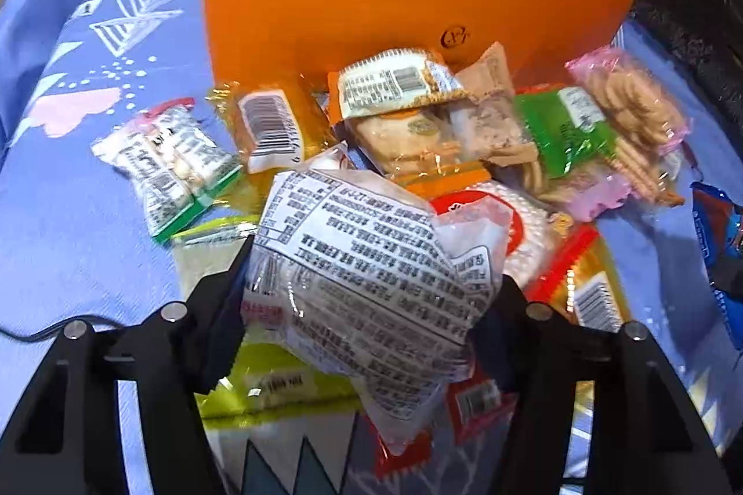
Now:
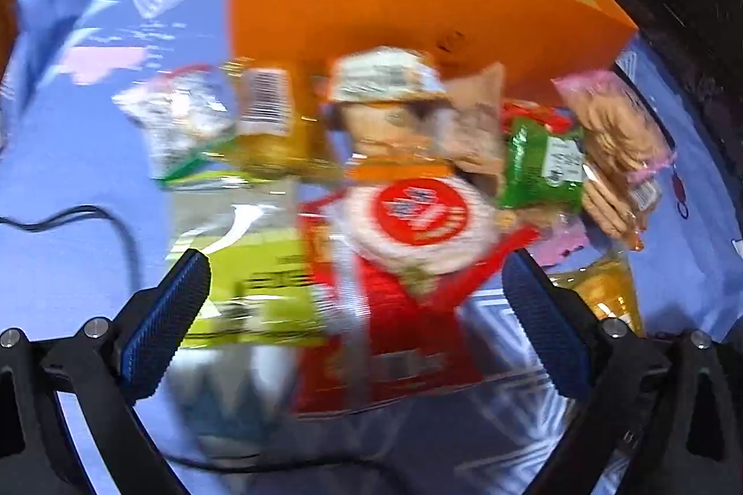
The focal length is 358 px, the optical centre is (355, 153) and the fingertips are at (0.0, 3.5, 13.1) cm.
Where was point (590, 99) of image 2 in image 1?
[606, 77]
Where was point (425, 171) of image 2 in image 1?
[465, 182]
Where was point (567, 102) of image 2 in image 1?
[581, 84]
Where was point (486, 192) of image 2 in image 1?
[527, 188]
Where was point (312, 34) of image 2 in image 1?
[302, 48]
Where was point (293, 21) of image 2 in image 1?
[279, 36]
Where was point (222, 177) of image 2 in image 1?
[234, 224]
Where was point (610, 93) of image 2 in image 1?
[624, 68]
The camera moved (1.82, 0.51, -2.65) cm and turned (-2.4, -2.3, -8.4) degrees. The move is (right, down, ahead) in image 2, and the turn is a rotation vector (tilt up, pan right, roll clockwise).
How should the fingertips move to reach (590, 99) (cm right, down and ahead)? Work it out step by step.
Same point in image 1: (606, 77)
Lens distortion: too large to triangulate
Depth ≈ 21.2 cm
Right of the camera ≈ 16.7 cm
Down from the camera ≈ -3.8 cm
Offset = (right, down, depth) - fingertips = (16.7, -3.8, 21.2) - (0.0, 3.5, 13.1) = (16.7, -7.3, 8.1) cm
Between the fingers? no
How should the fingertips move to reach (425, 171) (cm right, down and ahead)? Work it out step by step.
Same point in image 1: (465, 182)
Lens distortion: small
With the camera's turn undone = (465, 182) rotated by (2.4, 2.3, 8.4) degrees = (476, 184)
Disparity in x = 476 - 425 = 51 px
Pixels from centre = 476 - 355 = 121 px
Depth = (focal length × move right - pixels from centre × move ahead) / disparity = (358 × 1.82 - 121 × (-2.65)) / 51 = (651.56 - (-320.65)) / 51 = 972.21 / 51 = 19.1 cm
Right of the camera = (x - centre x) × depth / focal length = (425 - 355) × 19.1 / 358 = 3.7 cm
Down from the camera = (y - centre y) × depth / focal length = (171 - 153) × 19.1 / 358 = 1.0 cm
Offset = (right, down, depth) - fingertips = (3.7, 1.0, 19.1) - (0.0, 3.5, 13.1) = (3.7, -2.5, 6.0) cm
Between the fingers? no
